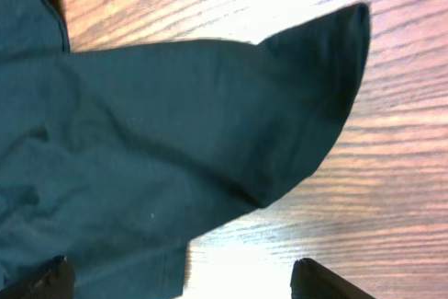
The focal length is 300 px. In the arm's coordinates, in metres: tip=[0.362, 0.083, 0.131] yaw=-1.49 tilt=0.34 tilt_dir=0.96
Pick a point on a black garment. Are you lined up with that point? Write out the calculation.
Black garment: pixel (81, 155)
Going straight down, the gripper lands at: (231, 174)
Offset right in the picture ≈ -0.129 m
Offset up in the picture ≈ 0.007 m
Picture right, in the arm's axes = (cos(yaw), sin(yaw)) = (cos(-1.49), sin(-1.49)) = (0.081, -0.997)
Picture up, in the arm's axes = (-sin(yaw), cos(yaw)) = (0.997, 0.081)
Move = offset right × picture right + offset up × picture up = -0.129 × (0.081, -0.997) + 0.007 × (0.997, 0.081) = (-0.003, 0.129) m
Target = tip + move = (0.362, 0.083) + (-0.003, 0.129) = (0.359, 0.212) m
Length of the move = √((-0.003)² + 0.129²) = 0.129 m
Lined up (within 0.02 m)? 0.129 ≥ 0.02, so no
